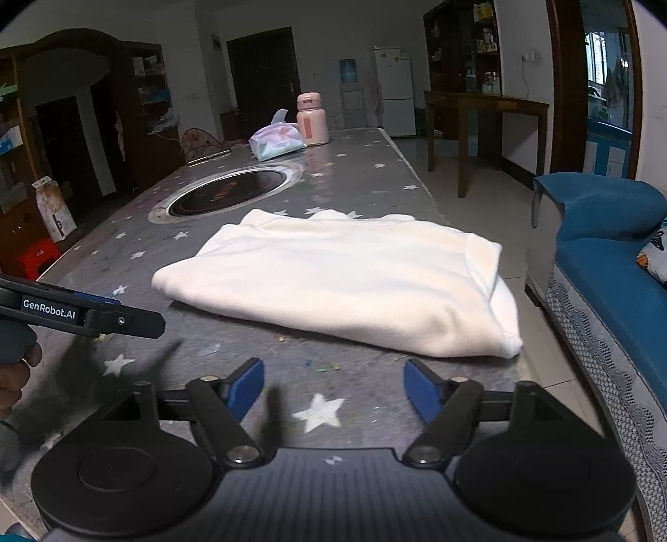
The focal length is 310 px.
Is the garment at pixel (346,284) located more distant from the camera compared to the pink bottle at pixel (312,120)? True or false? False.
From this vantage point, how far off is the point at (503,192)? 2.137 metres.
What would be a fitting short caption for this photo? Folded cloth on a living room table
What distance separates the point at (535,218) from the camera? 0.990 metres.
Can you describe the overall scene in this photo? A gripper with blue-tipped fingers faces a cream-coloured folded cloth on a table in a home, and another gripper labelled GenRobot.AI reaches in from the left. Farther along the table are a tissue pack and a pink bottle. The room around it has a sofa, wooden shelves, a refrigerator and a water dispenser.
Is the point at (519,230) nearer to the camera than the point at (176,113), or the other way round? The point at (519,230).
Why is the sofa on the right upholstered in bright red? It isn't red; the sofa on the right has blue upholstery.
